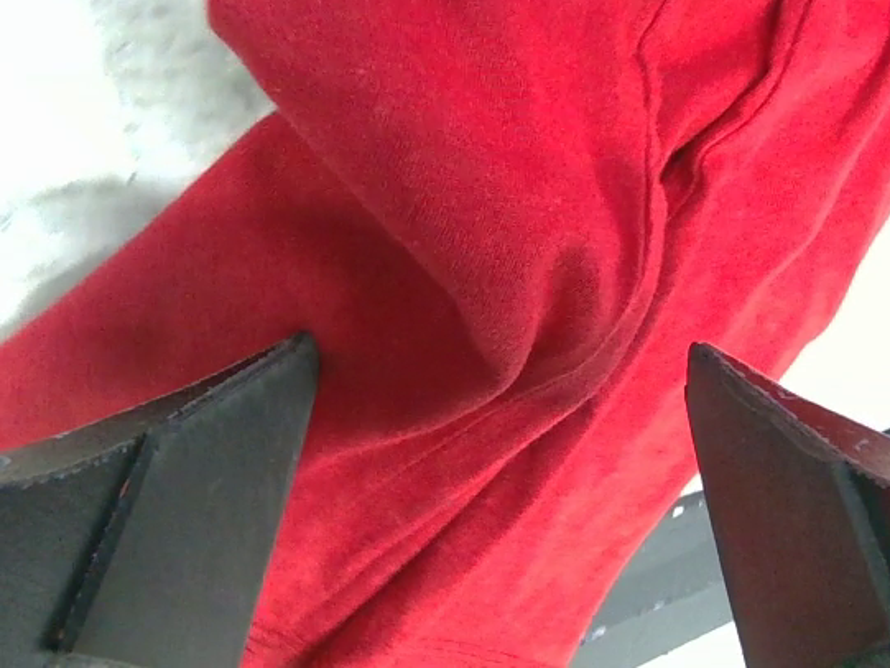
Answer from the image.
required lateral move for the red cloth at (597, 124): right
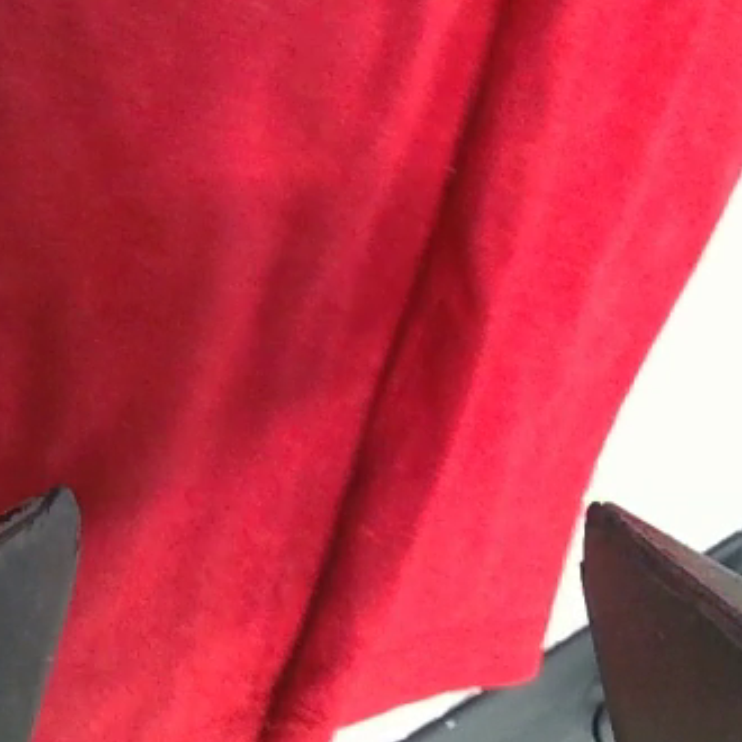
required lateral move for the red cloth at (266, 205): left
